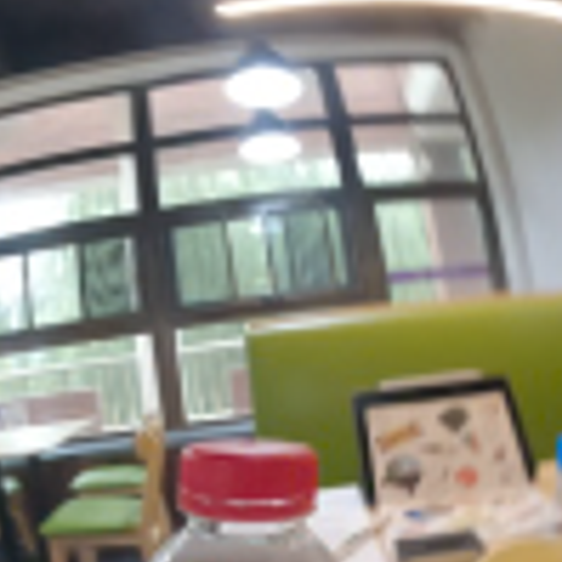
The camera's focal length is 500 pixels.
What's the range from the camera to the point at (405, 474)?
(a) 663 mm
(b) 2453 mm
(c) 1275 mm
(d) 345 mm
a
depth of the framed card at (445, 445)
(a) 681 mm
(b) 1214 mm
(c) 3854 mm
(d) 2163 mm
a
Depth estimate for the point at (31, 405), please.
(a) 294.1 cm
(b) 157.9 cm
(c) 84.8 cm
a
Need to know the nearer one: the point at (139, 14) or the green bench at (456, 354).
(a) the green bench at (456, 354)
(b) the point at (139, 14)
a
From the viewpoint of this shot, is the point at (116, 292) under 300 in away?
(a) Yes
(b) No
a
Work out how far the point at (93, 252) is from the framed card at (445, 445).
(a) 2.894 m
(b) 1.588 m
a
